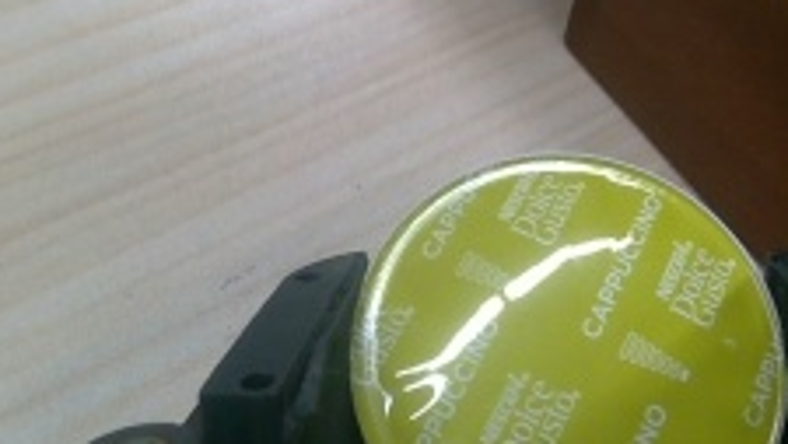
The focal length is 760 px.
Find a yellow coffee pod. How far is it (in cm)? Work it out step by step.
Position in the image: (572, 375)
Edges: (355, 372), (782, 372)
Apparent size = 782 − 355 = 427 px
Real size ≈ 4.7 cm
Depth = focal length × real size / apparent size = 760 × 4.7 / 427 = 8.4 cm
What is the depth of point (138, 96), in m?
0.148
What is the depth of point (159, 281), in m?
0.132
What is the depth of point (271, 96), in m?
0.152
